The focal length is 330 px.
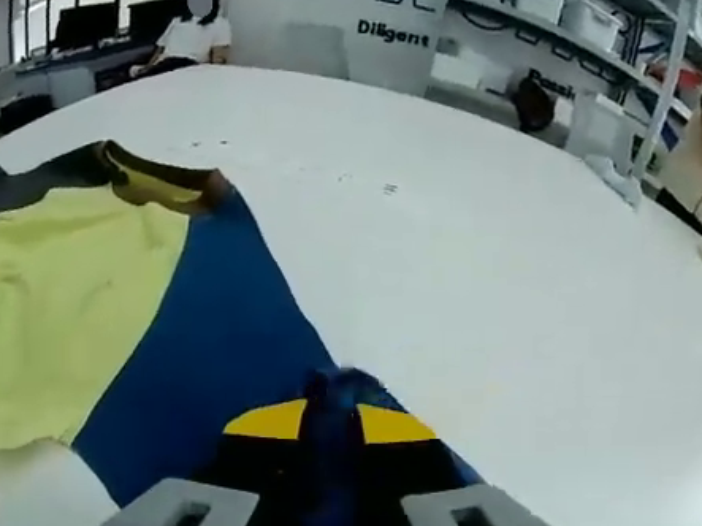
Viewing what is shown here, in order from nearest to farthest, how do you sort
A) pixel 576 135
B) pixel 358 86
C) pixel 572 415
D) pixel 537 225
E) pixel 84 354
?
pixel 84 354
pixel 572 415
pixel 537 225
pixel 358 86
pixel 576 135

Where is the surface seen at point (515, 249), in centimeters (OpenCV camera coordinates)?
(15.7, -1.2, 29.1)

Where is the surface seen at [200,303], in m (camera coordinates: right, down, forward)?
(-0.085, 0.024, 0.176)

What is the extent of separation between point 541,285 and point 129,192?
0.366 metres

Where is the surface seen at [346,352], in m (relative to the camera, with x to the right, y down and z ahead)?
(-0.002, 0.048, 0.176)

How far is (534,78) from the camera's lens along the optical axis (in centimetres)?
185.7

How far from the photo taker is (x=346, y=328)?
0.619ft

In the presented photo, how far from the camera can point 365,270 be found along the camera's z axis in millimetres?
230

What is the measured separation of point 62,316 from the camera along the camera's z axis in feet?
0.447

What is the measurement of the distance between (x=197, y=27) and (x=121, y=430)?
2.216 m

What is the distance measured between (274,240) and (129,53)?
2.173 metres

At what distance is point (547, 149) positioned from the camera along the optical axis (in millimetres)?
687

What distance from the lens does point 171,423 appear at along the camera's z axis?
121mm

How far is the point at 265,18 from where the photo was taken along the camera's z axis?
1890 mm

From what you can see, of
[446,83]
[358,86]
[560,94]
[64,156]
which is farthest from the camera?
[560,94]

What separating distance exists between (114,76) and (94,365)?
7.127 feet

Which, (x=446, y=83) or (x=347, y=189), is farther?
(x=446, y=83)

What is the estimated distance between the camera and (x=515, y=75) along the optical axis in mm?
1861

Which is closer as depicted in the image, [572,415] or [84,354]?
[84,354]

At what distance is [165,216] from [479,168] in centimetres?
40.3

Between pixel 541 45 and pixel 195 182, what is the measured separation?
8.330 ft

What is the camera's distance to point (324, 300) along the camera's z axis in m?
0.202
